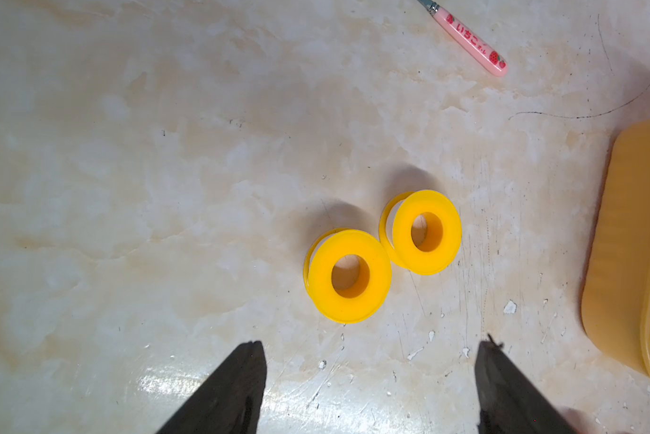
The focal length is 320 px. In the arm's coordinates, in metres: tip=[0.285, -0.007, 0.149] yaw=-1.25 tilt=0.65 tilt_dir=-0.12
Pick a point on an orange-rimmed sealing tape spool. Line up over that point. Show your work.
Orange-rimmed sealing tape spool: at (347, 305)
Spot straight below the gripper: (308, 287)
Error right in the picture ≈ 0.025 m
Error up in the picture ≈ -0.013 m
Picture right, in the arm's axes = (cos(yaw), sin(yaw)) = (cos(-1.25), sin(-1.25)) = (0.315, -0.949)
Picture up, in the arm's axes = (-sin(yaw), cos(yaw)) = (0.949, 0.315)
Move = error right × picture right + error up × picture up = 0.025 × (0.315, -0.949) + (-0.013) × (0.949, 0.315) = (-0.004, -0.028) m
Target = tip + move = (0.285, -0.007) + (-0.004, -0.028) = (0.281, -0.035) m
Length of the move = √((-0.004)² + (-0.028)²) = 0.028 m
Lined up before moving (within 0.02 m)? 0.028 ≥ 0.02, so no
